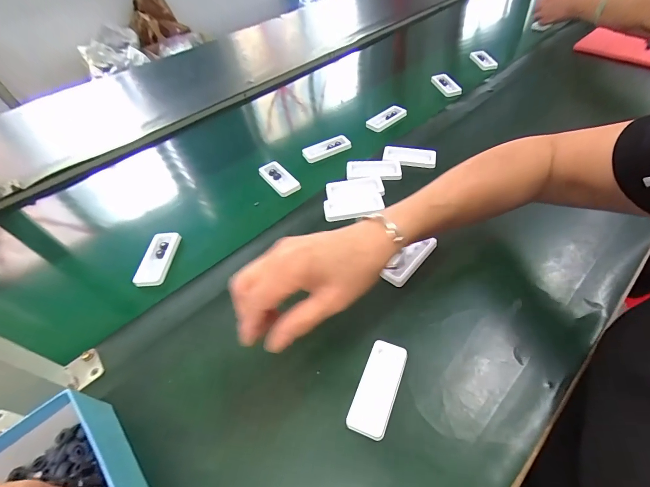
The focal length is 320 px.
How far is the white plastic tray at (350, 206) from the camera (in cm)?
48.1
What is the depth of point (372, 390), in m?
0.317
